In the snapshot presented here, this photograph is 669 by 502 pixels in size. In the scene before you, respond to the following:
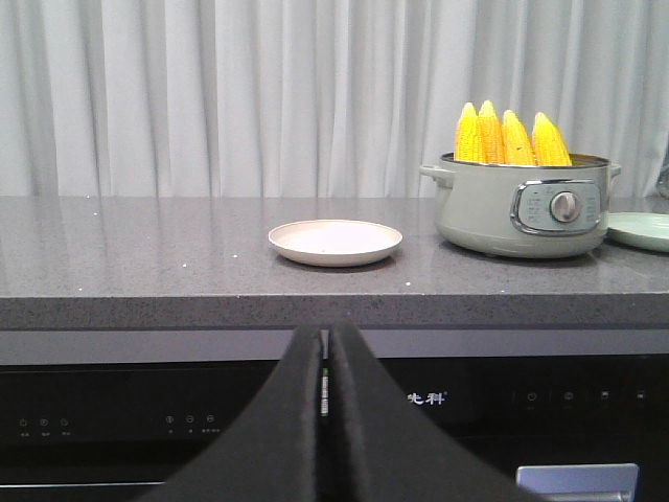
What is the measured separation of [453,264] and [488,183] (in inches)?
4.63

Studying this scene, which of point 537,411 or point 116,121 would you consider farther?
point 116,121

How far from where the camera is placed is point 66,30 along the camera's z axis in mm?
1135

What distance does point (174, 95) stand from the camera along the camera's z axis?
116.9 cm

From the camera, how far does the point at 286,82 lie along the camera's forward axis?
1.168 metres

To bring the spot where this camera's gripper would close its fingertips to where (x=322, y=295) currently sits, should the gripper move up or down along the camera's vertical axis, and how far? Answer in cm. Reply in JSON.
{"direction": "down", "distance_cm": 4.7}

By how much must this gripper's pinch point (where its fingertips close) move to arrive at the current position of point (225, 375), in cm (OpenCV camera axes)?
(-11.4, 14.0, 47.5)

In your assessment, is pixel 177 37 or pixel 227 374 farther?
pixel 177 37

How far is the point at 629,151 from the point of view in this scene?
3.925ft

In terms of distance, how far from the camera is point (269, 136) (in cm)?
120.4

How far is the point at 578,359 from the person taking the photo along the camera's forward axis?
0.636 metres

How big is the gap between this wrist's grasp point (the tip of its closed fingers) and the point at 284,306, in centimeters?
47.0

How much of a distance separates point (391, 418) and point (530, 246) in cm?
66.0

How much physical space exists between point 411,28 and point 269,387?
1136mm

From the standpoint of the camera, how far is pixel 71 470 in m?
0.597

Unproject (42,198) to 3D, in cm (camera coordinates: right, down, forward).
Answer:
(-63.3, -6.6, 117.1)

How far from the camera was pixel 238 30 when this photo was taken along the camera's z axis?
114.4cm

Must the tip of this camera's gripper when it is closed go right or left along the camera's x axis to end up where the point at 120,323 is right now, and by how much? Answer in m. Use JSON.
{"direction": "left", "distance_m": 0.226}

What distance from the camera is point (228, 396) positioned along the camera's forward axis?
59.7cm

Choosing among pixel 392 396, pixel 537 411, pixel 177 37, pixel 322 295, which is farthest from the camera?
pixel 177 37

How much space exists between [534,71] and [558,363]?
29.73 inches

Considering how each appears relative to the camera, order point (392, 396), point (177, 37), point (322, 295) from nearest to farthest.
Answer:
point (392, 396) < point (322, 295) < point (177, 37)

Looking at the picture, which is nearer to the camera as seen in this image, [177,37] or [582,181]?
[582,181]

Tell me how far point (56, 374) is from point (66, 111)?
2.571 ft

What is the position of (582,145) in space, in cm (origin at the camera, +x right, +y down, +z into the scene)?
(59.7, -18.9, 120.9)

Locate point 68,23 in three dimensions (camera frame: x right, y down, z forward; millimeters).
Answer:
(-554, -443, 1131)

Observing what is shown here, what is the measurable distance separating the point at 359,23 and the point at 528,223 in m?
0.685
